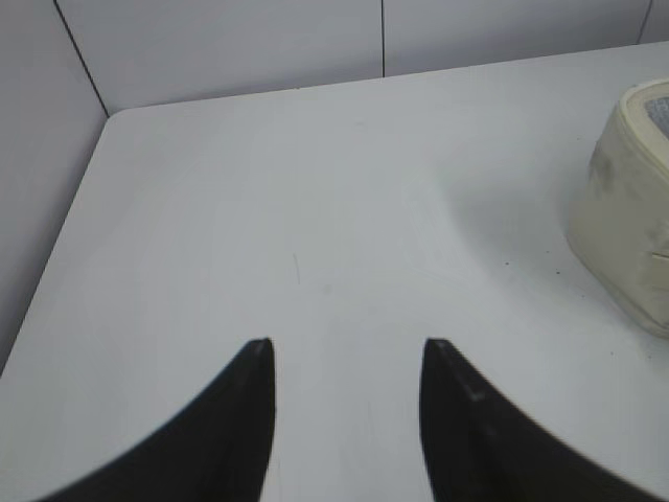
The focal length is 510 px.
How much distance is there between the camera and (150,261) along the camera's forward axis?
502mm

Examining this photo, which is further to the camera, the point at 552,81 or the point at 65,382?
the point at 552,81

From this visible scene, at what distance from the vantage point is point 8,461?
371mm

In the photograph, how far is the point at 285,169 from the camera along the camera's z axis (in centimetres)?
59.0

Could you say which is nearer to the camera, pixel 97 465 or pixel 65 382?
pixel 97 465

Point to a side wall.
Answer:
(38,157)

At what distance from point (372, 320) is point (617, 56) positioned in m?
0.546

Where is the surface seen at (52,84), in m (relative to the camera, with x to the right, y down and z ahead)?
(-0.326, -0.173, 0.600)

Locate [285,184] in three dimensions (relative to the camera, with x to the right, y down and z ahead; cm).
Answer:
(-5.4, -5.5, 57.0)

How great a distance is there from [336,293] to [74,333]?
0.748 ft

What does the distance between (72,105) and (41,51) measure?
7.4cm

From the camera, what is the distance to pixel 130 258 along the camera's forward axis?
508 mm

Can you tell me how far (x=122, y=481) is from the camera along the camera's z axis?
6.6cm

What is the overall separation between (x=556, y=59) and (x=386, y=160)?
12.59 inches

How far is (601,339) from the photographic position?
402mm

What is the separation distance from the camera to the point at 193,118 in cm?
68.5

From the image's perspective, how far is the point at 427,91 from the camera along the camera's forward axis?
26.97 inches

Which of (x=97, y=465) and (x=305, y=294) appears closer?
(x=97, y=465)
